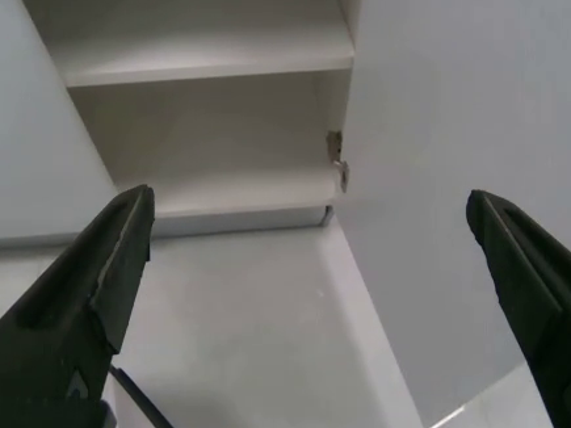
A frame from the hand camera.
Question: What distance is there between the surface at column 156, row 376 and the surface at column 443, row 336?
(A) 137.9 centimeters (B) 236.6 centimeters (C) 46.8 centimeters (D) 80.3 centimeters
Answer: C

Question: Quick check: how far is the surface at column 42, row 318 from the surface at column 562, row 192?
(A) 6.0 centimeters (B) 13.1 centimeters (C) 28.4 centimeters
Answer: C

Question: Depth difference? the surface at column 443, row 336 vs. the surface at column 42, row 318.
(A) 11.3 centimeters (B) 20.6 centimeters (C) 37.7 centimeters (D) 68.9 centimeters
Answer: C

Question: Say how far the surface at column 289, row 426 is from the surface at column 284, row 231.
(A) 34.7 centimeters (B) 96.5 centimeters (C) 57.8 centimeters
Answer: A

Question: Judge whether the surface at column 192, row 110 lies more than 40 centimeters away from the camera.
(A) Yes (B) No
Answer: A

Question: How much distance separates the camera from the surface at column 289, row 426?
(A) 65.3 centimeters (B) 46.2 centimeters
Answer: A

